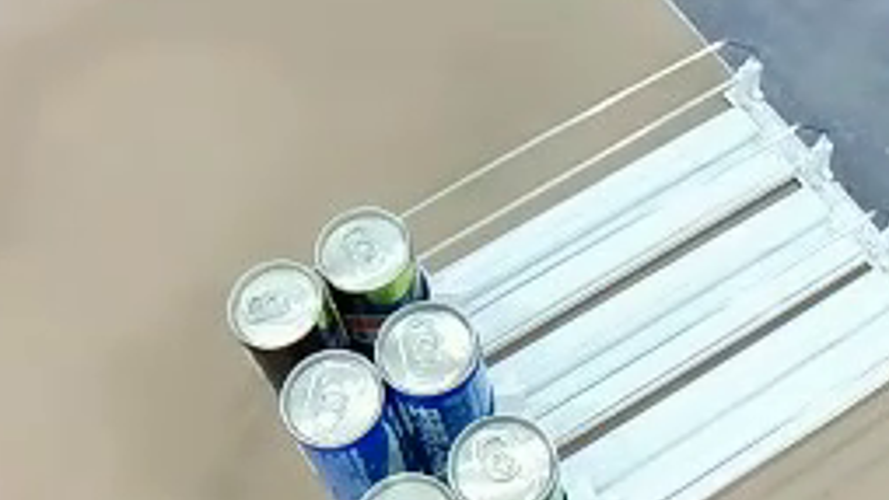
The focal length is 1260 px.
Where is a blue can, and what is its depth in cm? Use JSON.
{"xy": [432, 344], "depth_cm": 61.7}
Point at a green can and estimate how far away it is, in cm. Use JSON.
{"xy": [502, 473], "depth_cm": 58.7}
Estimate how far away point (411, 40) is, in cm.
88.6
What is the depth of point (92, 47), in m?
0.90
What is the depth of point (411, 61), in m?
0.88
